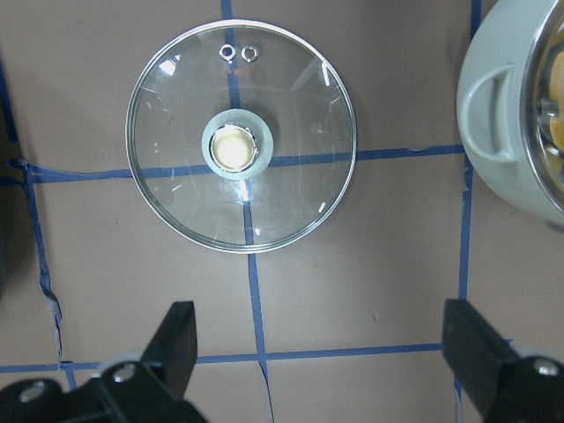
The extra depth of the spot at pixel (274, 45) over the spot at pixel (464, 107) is 4.0 in.
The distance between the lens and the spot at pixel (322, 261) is 18.3 in.
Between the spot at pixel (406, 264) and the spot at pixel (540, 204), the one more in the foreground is the spot at pixel (540, 204).
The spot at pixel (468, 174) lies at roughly 17.2 in from the camera.
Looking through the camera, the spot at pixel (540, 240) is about 17.9 in away.
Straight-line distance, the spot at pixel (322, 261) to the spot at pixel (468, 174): 7.1 in.
